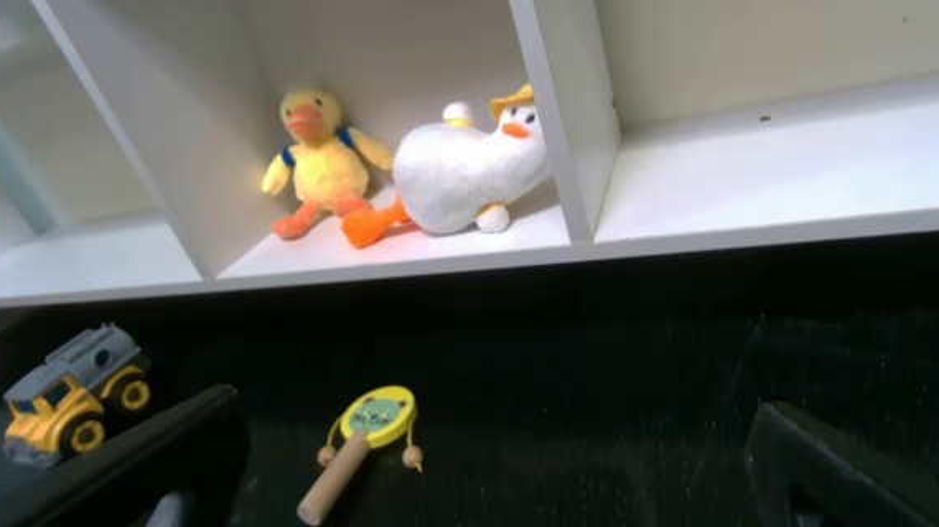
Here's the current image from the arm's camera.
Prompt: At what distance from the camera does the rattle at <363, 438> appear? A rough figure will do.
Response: Around 33 centimeters.

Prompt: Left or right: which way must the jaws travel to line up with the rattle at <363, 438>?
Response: Left.

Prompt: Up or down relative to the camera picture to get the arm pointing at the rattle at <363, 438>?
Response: Down.

